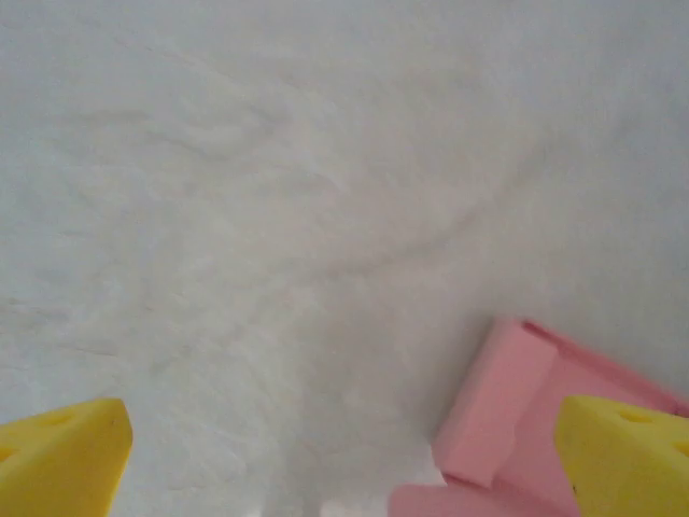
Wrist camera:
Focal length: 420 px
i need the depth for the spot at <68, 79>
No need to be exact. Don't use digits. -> Three hundred four millimetres
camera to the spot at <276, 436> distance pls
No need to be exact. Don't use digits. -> Two hundred ninety-one millimetres
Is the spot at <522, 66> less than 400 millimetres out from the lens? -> Yes
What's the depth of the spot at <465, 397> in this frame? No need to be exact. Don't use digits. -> Two hundred seventy-eight millimetres
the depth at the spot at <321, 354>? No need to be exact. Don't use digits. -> Two hundred ninety-five millimetres
